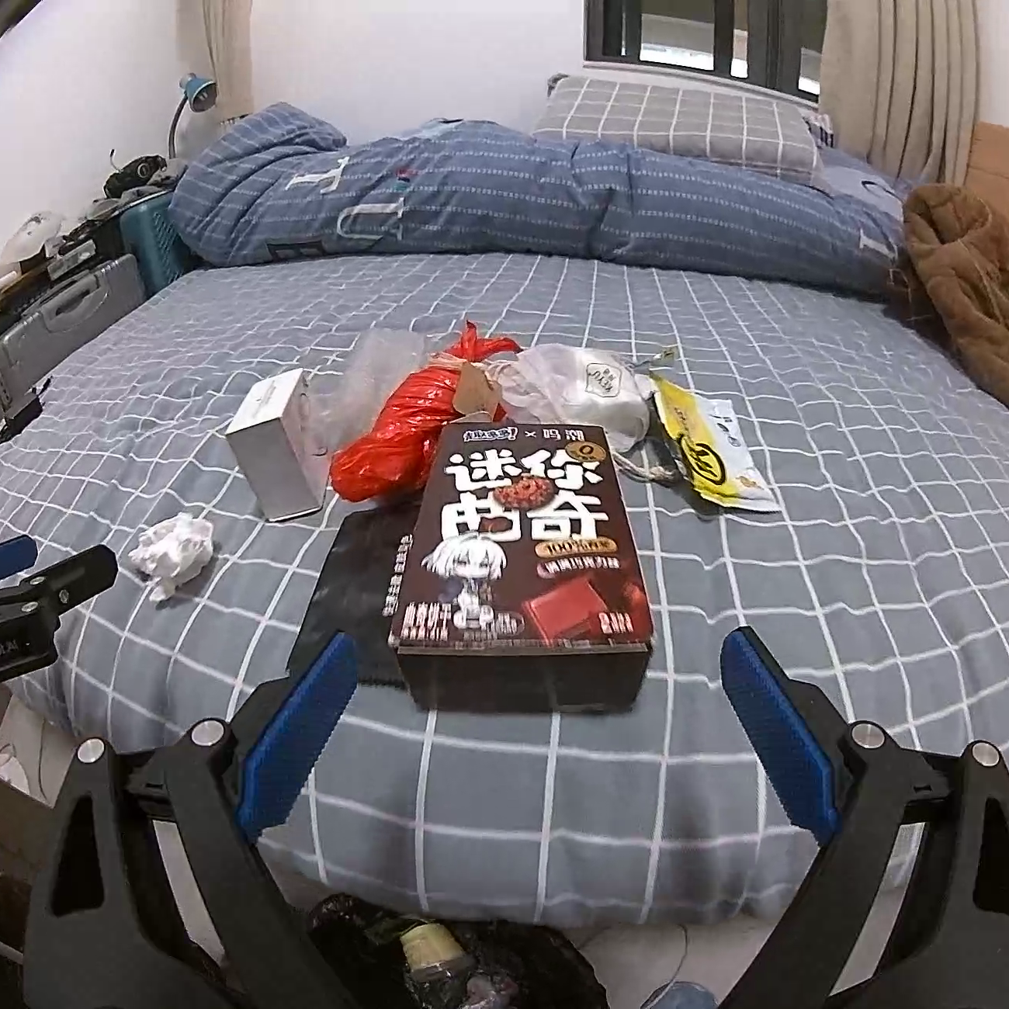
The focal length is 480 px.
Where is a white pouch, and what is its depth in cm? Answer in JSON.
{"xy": [555, 383], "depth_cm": 31.4}
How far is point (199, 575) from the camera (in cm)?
22.6
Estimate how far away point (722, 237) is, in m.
0.68
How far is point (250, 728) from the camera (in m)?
0.07
